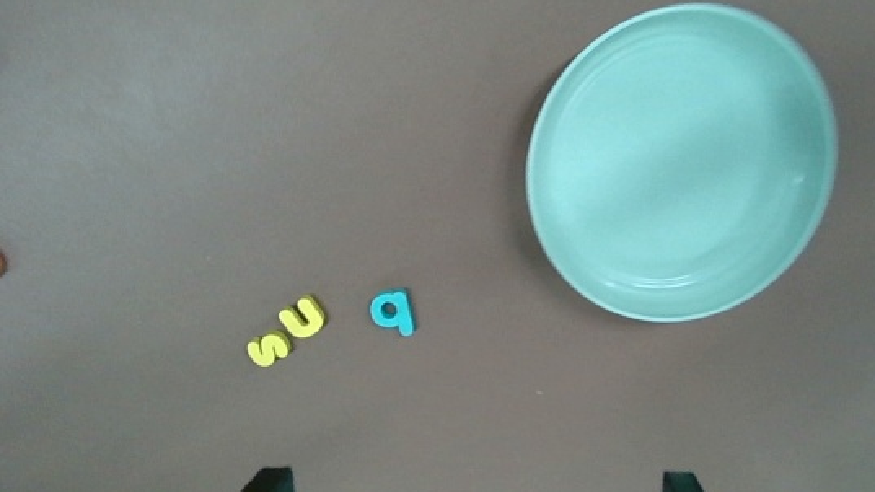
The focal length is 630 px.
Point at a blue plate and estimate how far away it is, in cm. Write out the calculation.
Location: (678, 176)
Edge pixels: (565, 278), (798, 46)
Apparent size = sqrt((798 - 565)^2 + (278 - 46)^2) = 329 px
Actual size ≈ 19.8 cm
Depth = focal length * actual size / apparent size = 630 * 19.8 / 329 = 37.9 cm
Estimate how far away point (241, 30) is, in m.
0.354
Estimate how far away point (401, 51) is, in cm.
36.8
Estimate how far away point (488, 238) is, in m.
0.410
